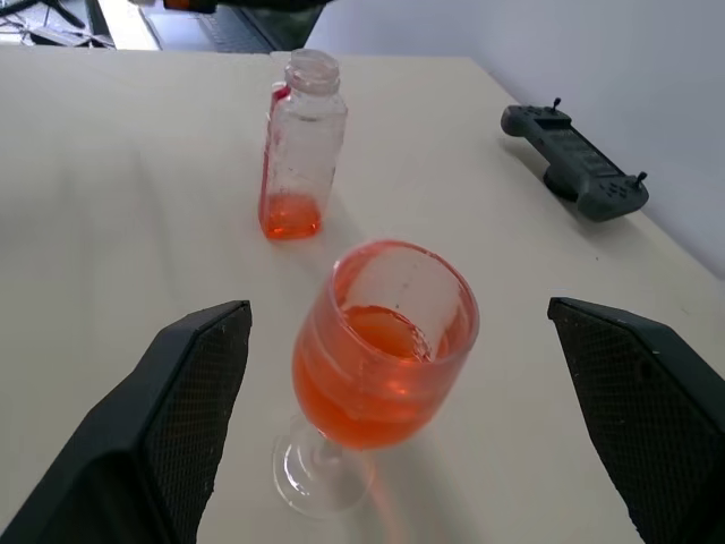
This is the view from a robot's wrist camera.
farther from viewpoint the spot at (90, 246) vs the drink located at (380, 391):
the spot at (90, 246)
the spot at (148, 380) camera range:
0.065m
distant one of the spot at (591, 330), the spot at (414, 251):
the spot at (414, 251)
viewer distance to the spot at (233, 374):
0.090m
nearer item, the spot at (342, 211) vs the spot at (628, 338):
the spot at (628, 338)
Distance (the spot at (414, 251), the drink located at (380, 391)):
0.063m
